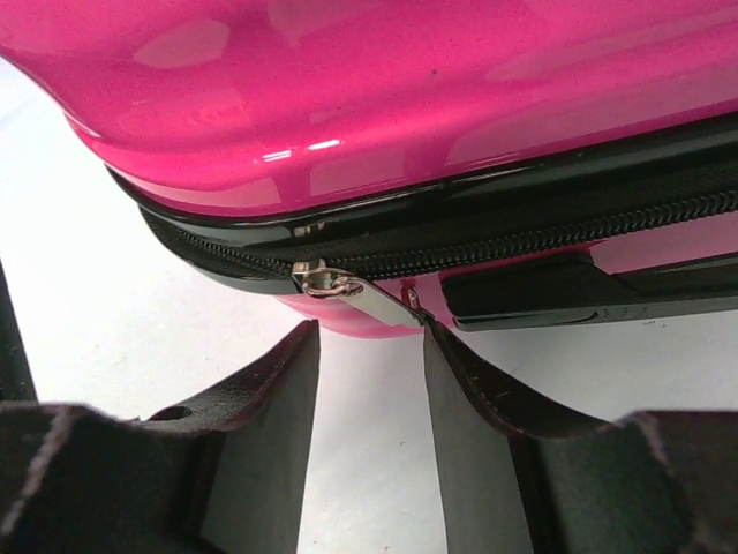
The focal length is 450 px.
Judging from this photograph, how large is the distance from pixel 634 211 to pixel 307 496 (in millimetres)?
185

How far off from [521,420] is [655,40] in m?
0.063

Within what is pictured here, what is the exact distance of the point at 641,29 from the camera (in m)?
0.070

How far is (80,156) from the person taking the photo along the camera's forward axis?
33.4 cm

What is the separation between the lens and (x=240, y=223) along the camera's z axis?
0.320 feet

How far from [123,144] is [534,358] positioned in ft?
0.581

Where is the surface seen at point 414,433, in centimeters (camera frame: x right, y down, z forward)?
(1.9, 7.3, 20.4)

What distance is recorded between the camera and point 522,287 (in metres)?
0.134

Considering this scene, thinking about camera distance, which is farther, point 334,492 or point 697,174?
point 334,492

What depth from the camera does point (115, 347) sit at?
0.262 meters

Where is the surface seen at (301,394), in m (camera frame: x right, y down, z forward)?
(-0.019, 0.032, 0.117)

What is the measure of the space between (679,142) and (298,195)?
0.072 metres

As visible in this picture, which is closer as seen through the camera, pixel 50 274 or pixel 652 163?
pixel 652 163

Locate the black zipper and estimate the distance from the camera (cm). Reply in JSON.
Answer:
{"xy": [519, 237], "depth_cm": 9.9}

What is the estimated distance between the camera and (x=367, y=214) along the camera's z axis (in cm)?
9.5

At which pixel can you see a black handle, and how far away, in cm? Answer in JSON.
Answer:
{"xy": [578, 294], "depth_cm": 13.0}

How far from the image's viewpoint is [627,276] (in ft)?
0.447

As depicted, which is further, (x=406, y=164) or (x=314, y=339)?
(x=314, y=339)

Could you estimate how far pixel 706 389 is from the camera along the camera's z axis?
17.9 cm
